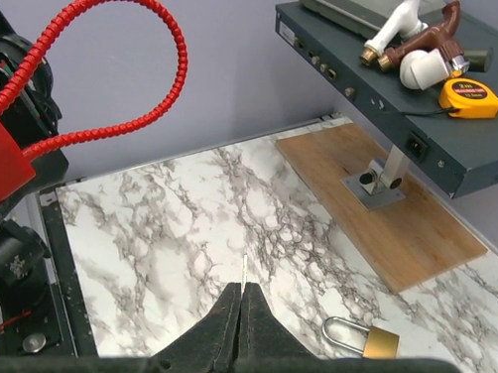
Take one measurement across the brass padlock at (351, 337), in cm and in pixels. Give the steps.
Real size: about 11.4 cm
Edges: (321, 329), (397, 349)
Size in pixels = sqrt((397 - 321)^2 + (349 - 329)^2) = 79 px
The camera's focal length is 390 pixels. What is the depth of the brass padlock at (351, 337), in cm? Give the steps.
Distance from the camera = focal length * real size / size in pixels = 390 * 11.4 / 79 = 56.3 cm
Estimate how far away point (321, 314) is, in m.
0.62
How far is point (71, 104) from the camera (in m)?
0.71
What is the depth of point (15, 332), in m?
0.56
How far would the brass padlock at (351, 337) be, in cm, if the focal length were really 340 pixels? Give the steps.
Distance from the camera = focal length * real size / size in pixels = 340 * 11.4 / 79 = 49.1 cm
